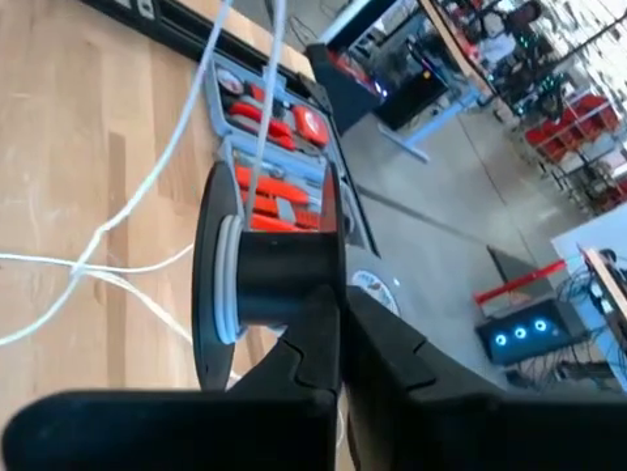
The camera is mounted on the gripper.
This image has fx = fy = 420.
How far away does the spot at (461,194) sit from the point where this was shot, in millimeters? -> 3801
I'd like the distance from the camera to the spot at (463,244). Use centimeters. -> 321.1
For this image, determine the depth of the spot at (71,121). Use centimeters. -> 33.2
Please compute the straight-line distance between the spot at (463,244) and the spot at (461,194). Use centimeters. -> 75.8
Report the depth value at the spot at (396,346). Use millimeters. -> 71
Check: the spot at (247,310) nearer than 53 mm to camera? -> nope
